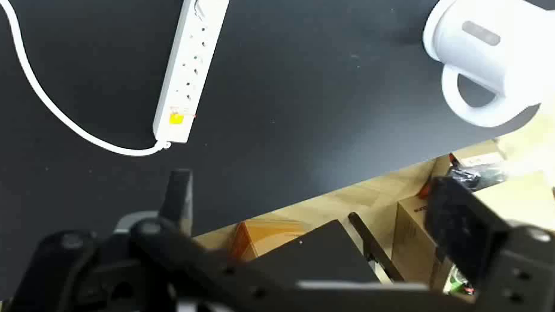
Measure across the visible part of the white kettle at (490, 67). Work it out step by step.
Real size: about 21.8 cm
Edge pixels: (464, 120), (524, 0)
Apparent size = sqrt((524 - 464)^2 + (120 - 0)^2) = 134 px
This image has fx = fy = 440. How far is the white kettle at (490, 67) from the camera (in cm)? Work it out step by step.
Distance from the camera = focal length * real size / apparent size = 440 * 21.8 / 134 = 71.6 cm
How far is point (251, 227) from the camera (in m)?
2.023
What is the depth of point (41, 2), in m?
0.546
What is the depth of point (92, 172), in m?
0.708
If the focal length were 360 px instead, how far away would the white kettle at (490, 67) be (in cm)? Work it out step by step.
Distance from the camera = focal length * real size / apparent size = 360 * 21.8 / 134 = 58.6 cm
